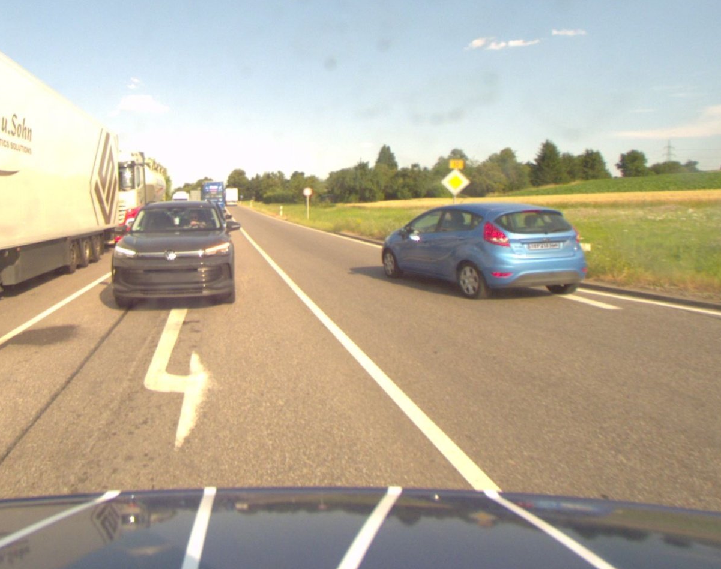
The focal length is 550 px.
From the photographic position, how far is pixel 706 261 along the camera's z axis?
1326 centimetres

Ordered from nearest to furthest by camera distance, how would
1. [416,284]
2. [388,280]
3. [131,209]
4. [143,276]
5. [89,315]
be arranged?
[143,276], [89,315], [416,284], [388,280], [131,209]

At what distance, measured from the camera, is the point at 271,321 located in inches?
304

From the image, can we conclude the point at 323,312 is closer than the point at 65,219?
Yes

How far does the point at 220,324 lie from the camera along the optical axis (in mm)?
7379

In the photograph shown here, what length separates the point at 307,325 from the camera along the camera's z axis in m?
7.45

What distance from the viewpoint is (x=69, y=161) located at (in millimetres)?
10724

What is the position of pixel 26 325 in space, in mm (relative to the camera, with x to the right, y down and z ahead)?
(-4625, 649, 6831)

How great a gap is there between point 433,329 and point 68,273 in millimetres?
8303

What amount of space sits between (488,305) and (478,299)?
510mm

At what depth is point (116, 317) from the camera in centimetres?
771

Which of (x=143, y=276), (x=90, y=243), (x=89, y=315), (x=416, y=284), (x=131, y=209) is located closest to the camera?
(x=143, y=276)

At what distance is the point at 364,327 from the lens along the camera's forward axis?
24.7ft

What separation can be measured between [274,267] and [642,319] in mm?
7700

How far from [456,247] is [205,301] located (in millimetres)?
3985

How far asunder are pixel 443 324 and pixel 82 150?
30.8 feet

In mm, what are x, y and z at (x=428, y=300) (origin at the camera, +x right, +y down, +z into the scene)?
(950, 226, 9570)

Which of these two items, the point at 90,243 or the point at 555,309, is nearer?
the point at 555,309

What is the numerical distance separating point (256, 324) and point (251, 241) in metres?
15.4

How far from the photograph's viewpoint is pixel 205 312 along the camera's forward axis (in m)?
8.22

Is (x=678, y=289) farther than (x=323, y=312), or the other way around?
(x=678, y=289)

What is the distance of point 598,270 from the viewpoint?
790cm

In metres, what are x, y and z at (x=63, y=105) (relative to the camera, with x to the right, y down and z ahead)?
(-6.32, -3.79, 10.23)
